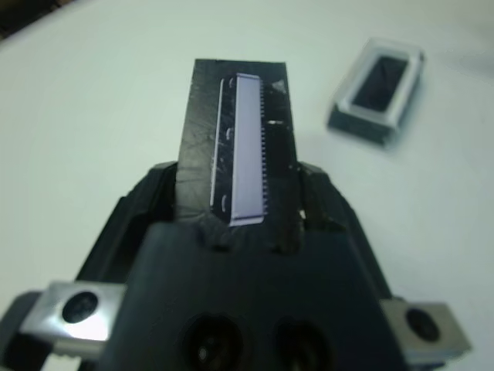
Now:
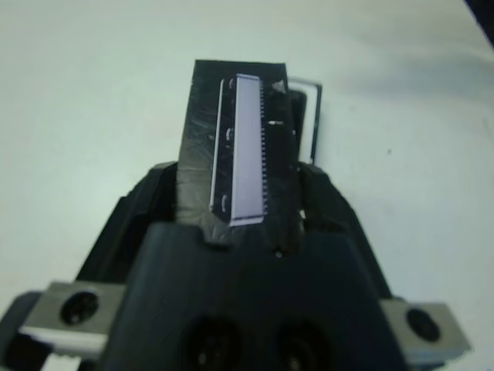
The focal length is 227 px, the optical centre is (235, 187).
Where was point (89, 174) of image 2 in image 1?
hidden
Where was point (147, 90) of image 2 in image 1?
hidden
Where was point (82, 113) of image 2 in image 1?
hidden
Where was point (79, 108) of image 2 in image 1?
hidden
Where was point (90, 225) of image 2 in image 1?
hidden
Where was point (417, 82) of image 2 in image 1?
out of view
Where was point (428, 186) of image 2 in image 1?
out of view
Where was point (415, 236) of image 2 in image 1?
out of view
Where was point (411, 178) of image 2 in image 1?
out of view
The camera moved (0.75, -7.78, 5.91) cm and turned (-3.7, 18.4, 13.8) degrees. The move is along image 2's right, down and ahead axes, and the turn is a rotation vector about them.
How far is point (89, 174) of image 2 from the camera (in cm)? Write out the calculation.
In image 1: hidden, so can't triangulate
Depth ≈ 16.8 cm
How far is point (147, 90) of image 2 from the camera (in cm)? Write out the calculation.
In image 1: hidden, so can't triangulate
Depth ≈ 21.9 cm
